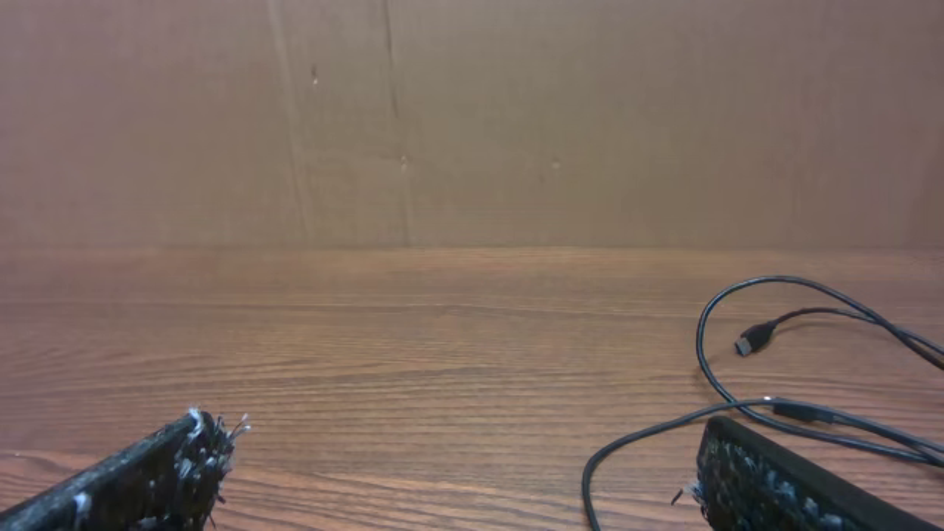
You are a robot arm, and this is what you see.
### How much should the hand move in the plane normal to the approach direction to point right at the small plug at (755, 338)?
The in-plane displacement from the gripper axis to the small plug at (755, 338) amounts to 248 millimeters right and 159 millimeters down.

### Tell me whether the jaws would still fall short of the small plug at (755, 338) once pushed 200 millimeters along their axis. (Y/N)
Y

